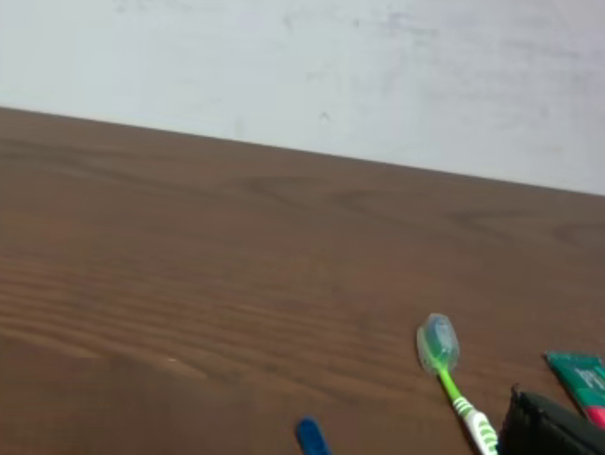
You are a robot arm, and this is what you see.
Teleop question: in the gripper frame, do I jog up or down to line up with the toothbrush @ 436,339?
Down.
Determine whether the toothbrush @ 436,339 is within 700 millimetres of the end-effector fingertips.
Yes.
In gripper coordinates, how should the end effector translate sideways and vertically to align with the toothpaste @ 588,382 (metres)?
Right: 0.22 metres; down: 0.16 metres.
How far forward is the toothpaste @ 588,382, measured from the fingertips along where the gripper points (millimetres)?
About 187 millimetres.
